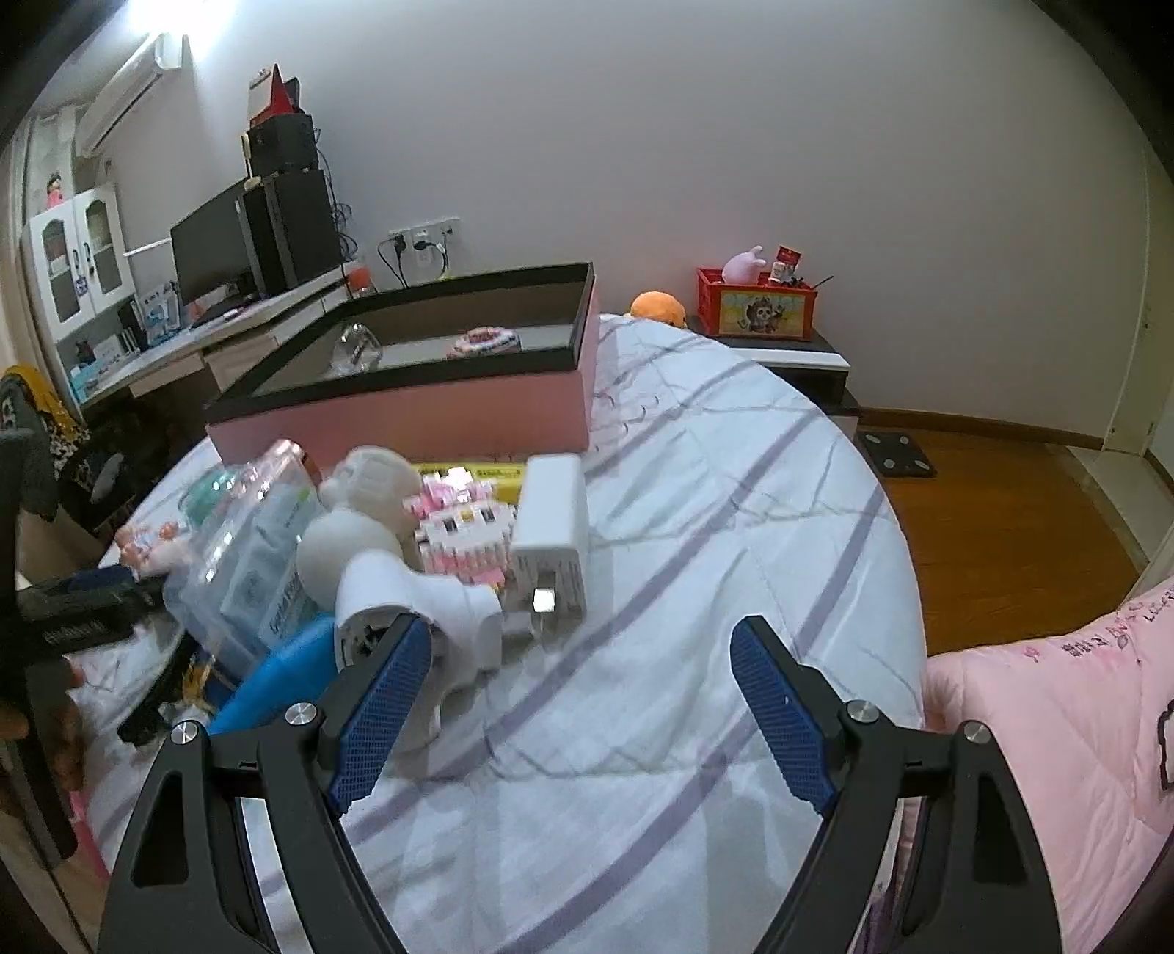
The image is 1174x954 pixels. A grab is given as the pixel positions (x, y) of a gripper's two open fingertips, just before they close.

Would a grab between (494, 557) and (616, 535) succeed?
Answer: Yes

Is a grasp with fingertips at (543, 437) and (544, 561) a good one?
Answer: No

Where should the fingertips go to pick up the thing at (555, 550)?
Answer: [[497, 559], [612, 553]]

